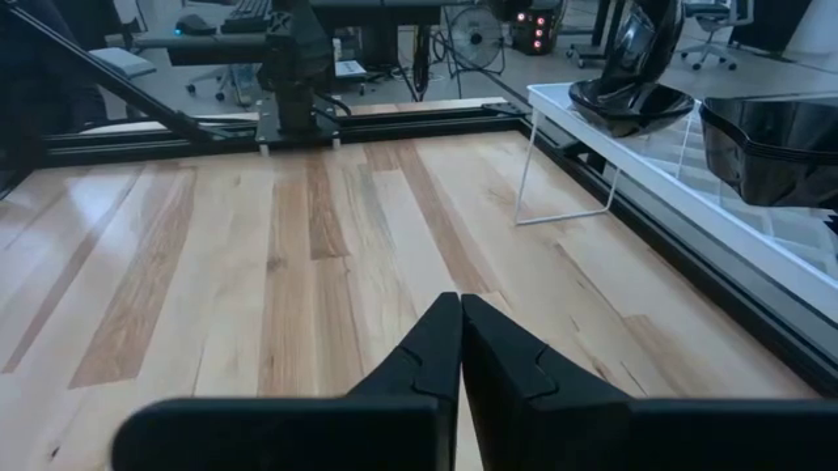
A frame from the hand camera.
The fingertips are 19.4 centimeters off the table.
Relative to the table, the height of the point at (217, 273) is 0.0 centimeters.
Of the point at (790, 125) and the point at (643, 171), the point at (643, 171) is lower.
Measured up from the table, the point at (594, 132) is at 15.3 centimeters.
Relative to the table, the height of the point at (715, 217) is 15.2 centimeters.
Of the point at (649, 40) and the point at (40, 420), the point at (649, 40) is higher.
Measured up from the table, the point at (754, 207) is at 15.0 centimeters.
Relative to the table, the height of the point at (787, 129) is 17.8 centimeters.
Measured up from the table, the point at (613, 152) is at 14.8 centimeters.
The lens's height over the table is 27.3 centimeters.
